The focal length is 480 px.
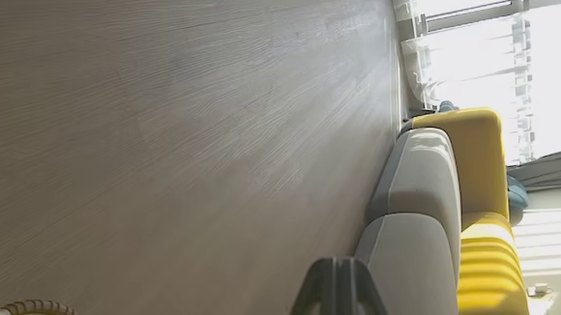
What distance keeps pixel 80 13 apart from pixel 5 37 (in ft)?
0.456

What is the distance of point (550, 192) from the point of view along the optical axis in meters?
3.756

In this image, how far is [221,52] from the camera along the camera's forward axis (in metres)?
1.093

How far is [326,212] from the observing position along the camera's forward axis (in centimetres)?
158.9

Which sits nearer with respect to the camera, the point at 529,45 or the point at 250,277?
the point at 250,277

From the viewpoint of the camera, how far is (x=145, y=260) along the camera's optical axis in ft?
2.466

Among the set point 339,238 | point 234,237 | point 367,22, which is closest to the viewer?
point 234,237

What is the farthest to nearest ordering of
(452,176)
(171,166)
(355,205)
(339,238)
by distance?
(452,176) > (355,205) > (339,238) > (171,166)

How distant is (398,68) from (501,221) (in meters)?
1.375

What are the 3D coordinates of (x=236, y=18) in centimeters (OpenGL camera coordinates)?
(-10.1, 32.7, -119.4)

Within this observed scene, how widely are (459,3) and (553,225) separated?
1.906 metres

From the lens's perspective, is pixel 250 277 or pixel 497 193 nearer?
pixel 250 277

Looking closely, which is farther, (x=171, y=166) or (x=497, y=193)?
(x=497, y=193)

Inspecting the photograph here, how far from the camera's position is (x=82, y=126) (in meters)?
0.693

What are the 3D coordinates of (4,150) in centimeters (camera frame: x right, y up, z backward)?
(-30.9, 0.6, -58.0)

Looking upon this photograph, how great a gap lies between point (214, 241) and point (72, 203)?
1.099 feet

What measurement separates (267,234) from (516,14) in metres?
3.416

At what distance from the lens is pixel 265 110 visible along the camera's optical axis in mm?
1254

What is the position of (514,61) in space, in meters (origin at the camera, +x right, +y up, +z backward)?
(1.918, 0.806, -3.767)

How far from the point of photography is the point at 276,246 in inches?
46.82

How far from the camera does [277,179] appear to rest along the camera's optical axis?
4.119 ft

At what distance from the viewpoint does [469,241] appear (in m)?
2.621

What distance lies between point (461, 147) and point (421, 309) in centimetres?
198.2
